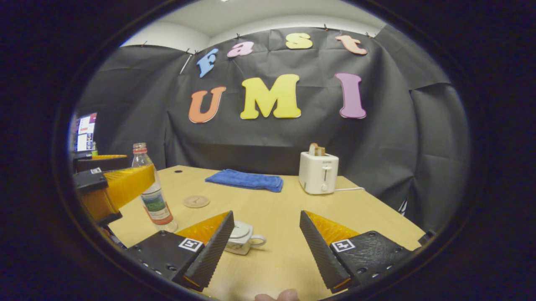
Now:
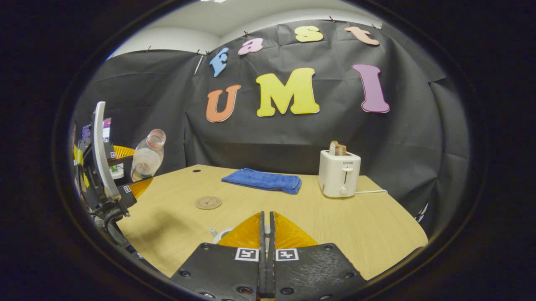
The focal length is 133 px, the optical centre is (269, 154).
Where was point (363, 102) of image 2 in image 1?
[341, 108]
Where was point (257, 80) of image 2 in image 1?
[243, 83]
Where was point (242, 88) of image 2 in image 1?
[227, 91]
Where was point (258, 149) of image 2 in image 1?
[240, 151]
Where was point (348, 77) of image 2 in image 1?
[330, 84]
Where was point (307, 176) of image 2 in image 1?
[287, 176]
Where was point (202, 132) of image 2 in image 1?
[184, 132]
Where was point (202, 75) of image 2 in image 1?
[188, 74]
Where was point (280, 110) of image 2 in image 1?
[263, 113]
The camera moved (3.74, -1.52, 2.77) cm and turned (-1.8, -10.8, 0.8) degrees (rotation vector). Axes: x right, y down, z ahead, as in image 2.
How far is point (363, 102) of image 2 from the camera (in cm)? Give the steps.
Match in image 1: (341, 108)
Lens distortion: too large to triangulate
Estimated depth ≈ 45.4 cm
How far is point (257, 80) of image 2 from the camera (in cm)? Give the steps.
Match in image 1: (243, 83)
Lens distortion: too large to triangulate
Estimated depth ≈ 73.5 cm
